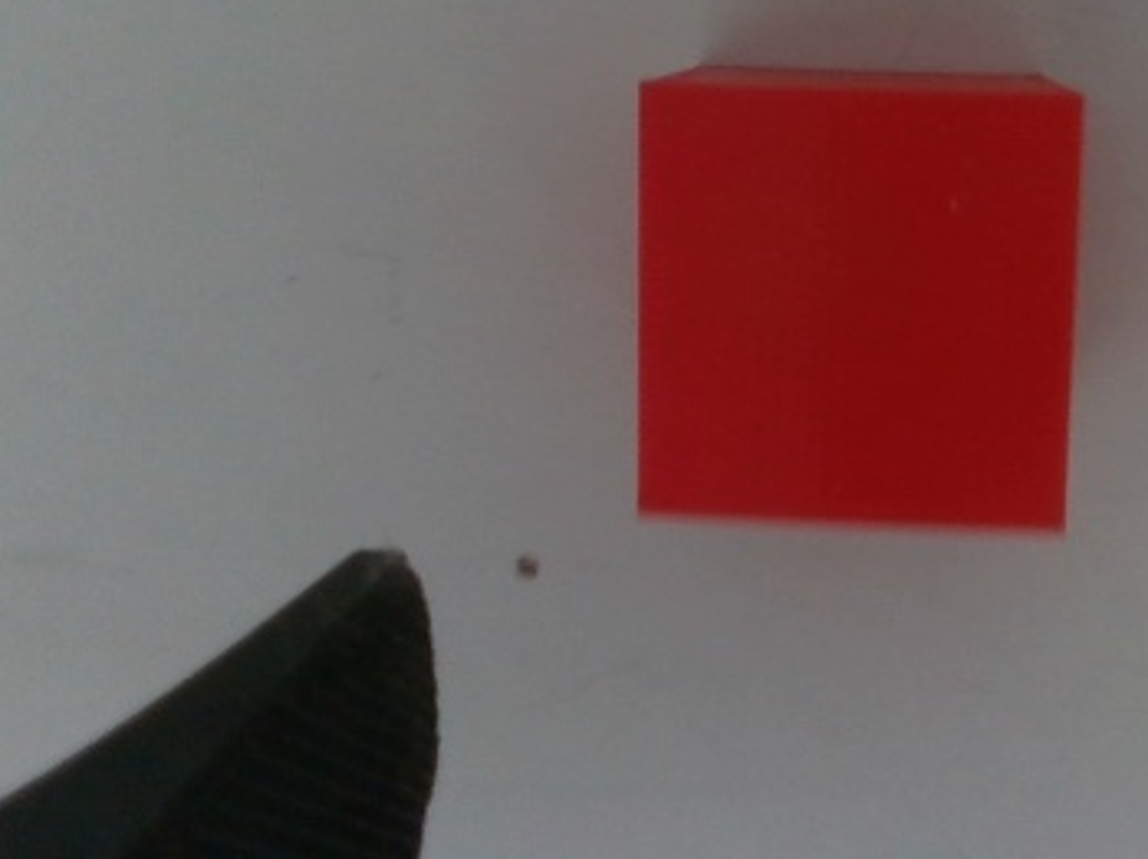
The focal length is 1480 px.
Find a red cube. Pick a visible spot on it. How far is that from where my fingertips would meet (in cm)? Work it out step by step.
Where the fingertips would meet: pixel (870, 674), depth ≈ 11.9 cm
Red cube: pixel (853, 195), depth ≈ 16.5 cm
Ahead = object depth - fingertip depth = 16.5 - 11.9 = 4.6 cm
Right of the fingertips ≈ 0.1 cm
Down from the fingertips ≈ -4.1 cm
Distance = √(ahead² + right² + down²) = √(4.6² + 0.1² + (-4.1)²) = 6.2 cm
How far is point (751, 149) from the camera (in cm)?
16.5
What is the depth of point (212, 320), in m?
0.23
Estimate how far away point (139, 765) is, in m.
0.09
